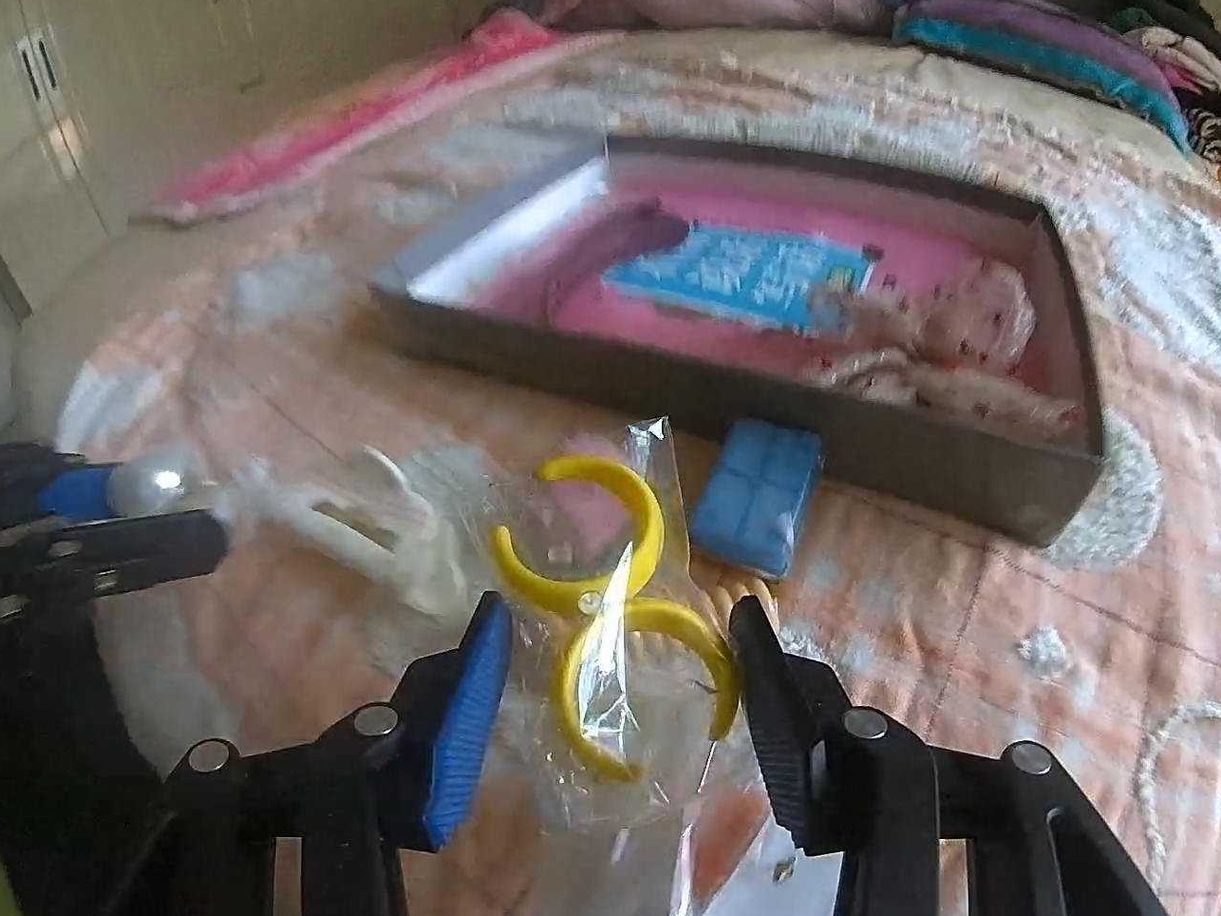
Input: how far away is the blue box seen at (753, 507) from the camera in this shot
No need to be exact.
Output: 0.16 meters.
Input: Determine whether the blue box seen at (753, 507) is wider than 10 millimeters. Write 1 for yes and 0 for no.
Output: 1
